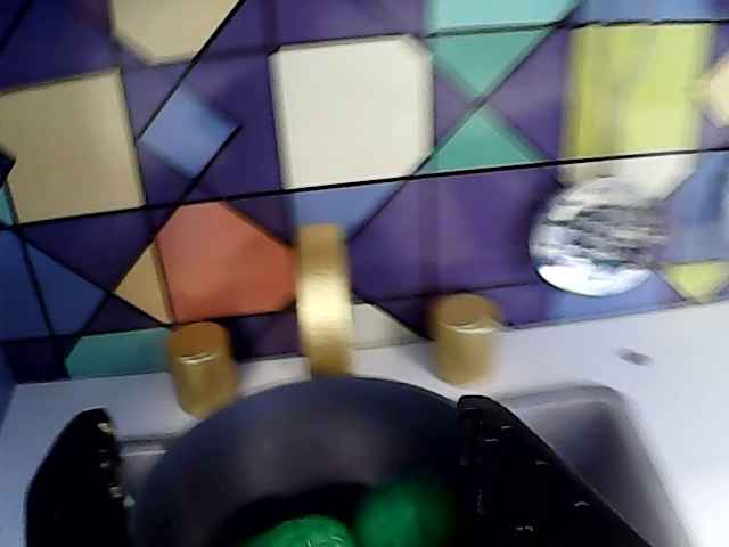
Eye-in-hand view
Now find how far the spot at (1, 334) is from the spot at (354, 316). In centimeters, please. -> 16.7 cm
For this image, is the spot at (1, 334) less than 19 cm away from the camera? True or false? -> False
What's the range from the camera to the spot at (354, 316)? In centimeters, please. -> 35.5 cm
